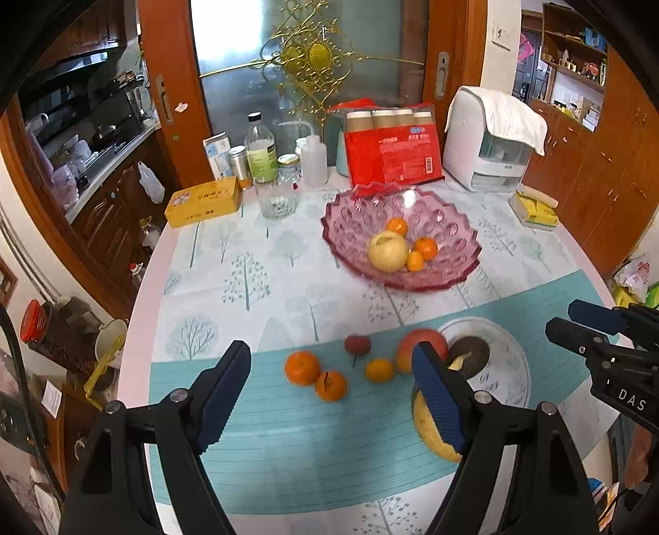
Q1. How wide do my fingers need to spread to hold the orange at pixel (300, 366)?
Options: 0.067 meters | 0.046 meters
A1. 0.046 meters

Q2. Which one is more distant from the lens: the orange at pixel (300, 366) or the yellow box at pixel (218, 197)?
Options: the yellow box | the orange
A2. the yellow box

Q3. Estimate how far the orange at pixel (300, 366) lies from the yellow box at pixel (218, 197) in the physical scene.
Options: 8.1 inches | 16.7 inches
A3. 16.7 inches

